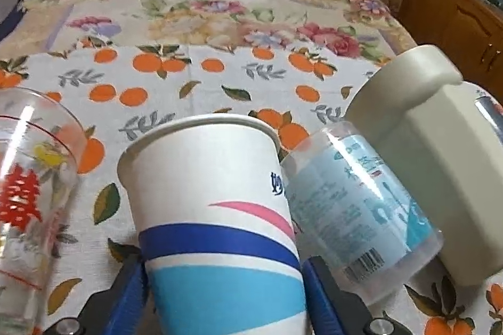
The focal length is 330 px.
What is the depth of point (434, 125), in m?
0.15
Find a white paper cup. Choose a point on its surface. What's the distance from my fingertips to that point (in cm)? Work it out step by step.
Where the fingertips would meet: pixel (227, 263), depth: about 13.1 cm
White paper cup: pixel (202, 179), depth: about 9.9 cm
Forward = object depth - fingertip depth = 9.9 - 13.1 = -3.2 cm
Right of the fingertips: about -0.8 cm
Down from the fingertips: about -3.5 cm
Total distance = sqrt(forward^2 + right^2 + down^2) = sqrt((-3.2)^2 + (-0.8)^2 + (-3.5)^2) = 4.8 cm
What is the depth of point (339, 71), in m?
0.28
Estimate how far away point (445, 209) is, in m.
0.15
